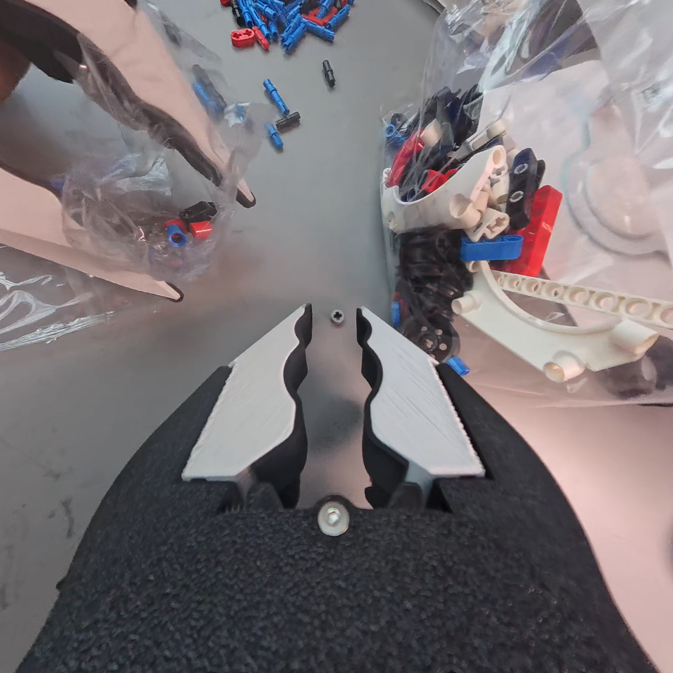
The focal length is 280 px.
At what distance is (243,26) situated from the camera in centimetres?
18.9

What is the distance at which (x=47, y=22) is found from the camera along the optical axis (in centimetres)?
8.1

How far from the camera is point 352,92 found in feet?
0.632

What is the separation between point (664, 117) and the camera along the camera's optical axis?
0.098m

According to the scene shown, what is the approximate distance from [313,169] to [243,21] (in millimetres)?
115

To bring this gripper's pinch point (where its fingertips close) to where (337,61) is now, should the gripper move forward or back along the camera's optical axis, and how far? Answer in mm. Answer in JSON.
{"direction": "forward", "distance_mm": 43}

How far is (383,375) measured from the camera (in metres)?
0.091

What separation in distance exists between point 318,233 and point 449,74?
0.099 m

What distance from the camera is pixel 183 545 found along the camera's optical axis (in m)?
0.048

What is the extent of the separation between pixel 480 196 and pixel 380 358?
8.1 centimetres

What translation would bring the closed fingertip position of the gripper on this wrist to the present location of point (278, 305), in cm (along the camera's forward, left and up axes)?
(0.5, 3.3, 0.3)

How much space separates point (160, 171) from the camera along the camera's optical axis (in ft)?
0.354

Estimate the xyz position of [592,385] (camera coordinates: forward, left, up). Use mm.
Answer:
(178, -161, -31)

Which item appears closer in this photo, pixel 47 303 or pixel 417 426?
pixel 417 426

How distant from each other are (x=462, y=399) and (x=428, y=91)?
0.568ft

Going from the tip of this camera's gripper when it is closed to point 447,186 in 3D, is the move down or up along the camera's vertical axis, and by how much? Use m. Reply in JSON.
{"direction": "up", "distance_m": 0.048}

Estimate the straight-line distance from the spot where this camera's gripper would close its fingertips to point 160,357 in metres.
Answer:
0.093

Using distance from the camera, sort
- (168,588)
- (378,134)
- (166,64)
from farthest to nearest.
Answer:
(378,134), (166,64), (168,588)

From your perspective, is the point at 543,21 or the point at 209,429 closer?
the point at 209,429

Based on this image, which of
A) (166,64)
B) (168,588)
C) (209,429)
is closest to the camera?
(168,588)

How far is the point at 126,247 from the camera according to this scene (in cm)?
10.2

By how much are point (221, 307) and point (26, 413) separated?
0.319 ft

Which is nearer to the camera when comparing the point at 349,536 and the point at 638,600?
the point at 349,536

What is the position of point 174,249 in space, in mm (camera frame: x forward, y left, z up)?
(118, 68, 36)

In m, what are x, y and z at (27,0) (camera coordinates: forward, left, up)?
(0.076, 0.083, 0.091)

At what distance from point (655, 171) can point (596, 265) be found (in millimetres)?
112

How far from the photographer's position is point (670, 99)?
0.097m
